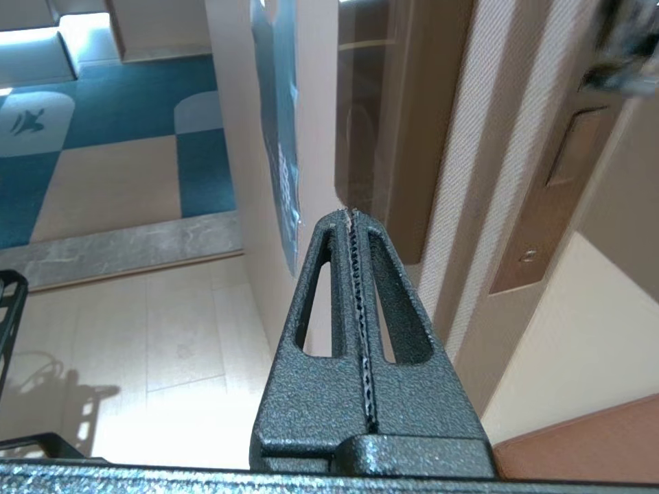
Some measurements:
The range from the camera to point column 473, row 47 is 14.8 cm.
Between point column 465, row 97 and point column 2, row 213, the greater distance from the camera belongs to point column 2, row 213.
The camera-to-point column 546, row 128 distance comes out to 14.9 cm.
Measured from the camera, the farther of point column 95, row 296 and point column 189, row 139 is point column 189, row 139.
